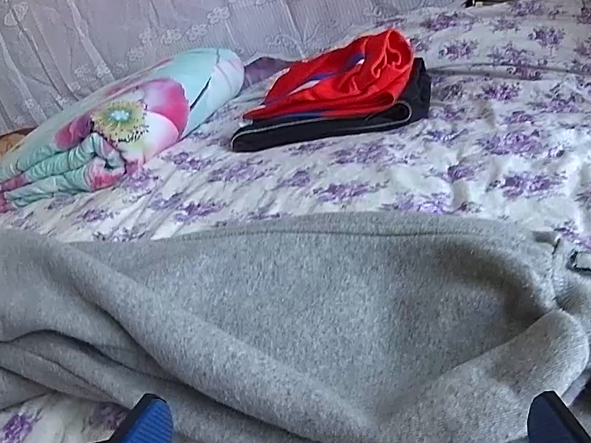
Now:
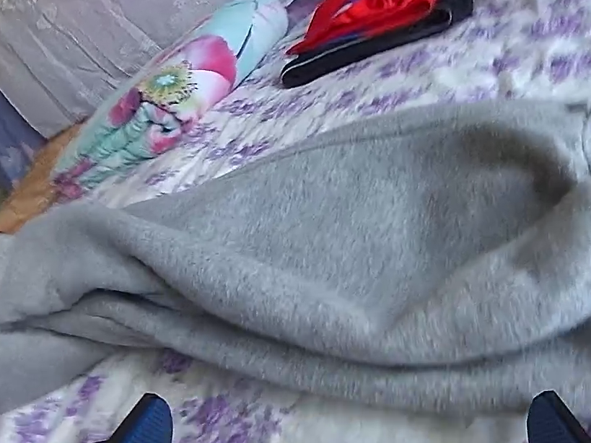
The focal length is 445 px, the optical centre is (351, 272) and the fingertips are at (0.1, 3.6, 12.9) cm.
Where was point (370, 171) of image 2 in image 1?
[343, 265]
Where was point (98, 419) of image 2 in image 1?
out of view
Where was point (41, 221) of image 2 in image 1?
out of view
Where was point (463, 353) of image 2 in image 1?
out of view
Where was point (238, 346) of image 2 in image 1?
[210, 419]
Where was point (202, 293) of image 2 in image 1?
[182, 362]
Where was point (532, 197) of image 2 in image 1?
[503, 316]
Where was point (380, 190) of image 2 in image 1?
[352, 285]
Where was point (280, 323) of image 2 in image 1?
[270, 407]
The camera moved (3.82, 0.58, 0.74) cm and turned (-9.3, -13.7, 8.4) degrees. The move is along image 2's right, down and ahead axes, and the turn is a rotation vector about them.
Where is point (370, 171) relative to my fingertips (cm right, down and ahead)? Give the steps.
In image 1: (343, 265)
Lens distortion: small
With the camera's turn undone = (343, 265) rotated by (9.3, 13.7, -8.4) degrees = (445, 184)
Shift in x = 445 - 370 = 75 px
Pixels from centre = 445 - 351 = 94 px
Depth = (focal length · move right - pixels from centre · move ahead) / shift = (445 · 3.82 - 94 · 0.74) / 75 = (1699.9 - 69.56) / 75 = 1630.34 / 75 = 21.7 cm
Right of the camera = (x - centre x) · depth / focal length = (370 - 351) · 21.7 / 445 = 0.9 cm
Down from the camera = (y - centre y) · depth / focal length = (171 - 272) · 21.7 / 445 = -4.9 cm
Offset = (right, down, depth) - fingertips = (0.9, -4.9, 21.7) - (0.1, 3.6, 12.9) = (0.8, -8.5, 8.8) cm
Would the fingertips close on that exact spot? no
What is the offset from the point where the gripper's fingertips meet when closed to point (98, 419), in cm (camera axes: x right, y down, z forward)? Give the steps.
In image 1: out of view, so can't triangulate
Estimated depth ≈ 23.1 cm
Right of the camera ≈ -15.6 cm
Down from the camera ≈ 9.1 cm
Offset = (right, down, depth) - fingertips = (-15.6, 9.1, 23.1) - (0.1, 3.6, 12.9) = (-15.7, 5.5, 10.2) cm
Would the fingertips close on that exact spot? no
